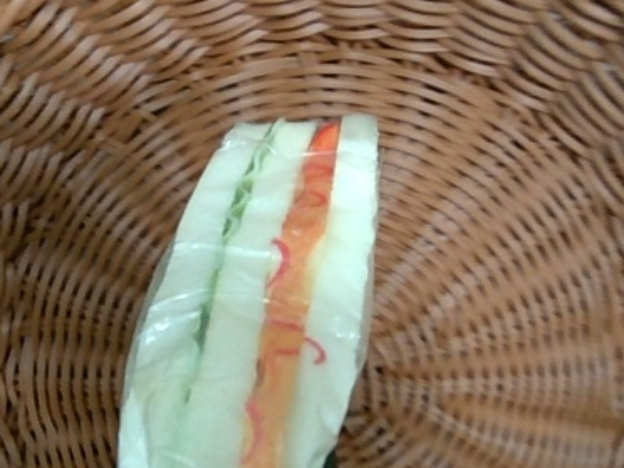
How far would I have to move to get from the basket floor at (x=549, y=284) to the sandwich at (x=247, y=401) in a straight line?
about 12.6 cm

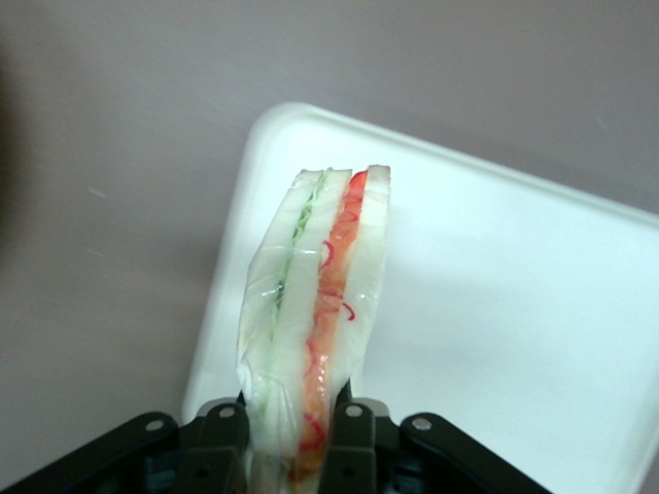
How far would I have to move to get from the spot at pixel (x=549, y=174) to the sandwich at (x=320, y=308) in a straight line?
about 24.7 cm

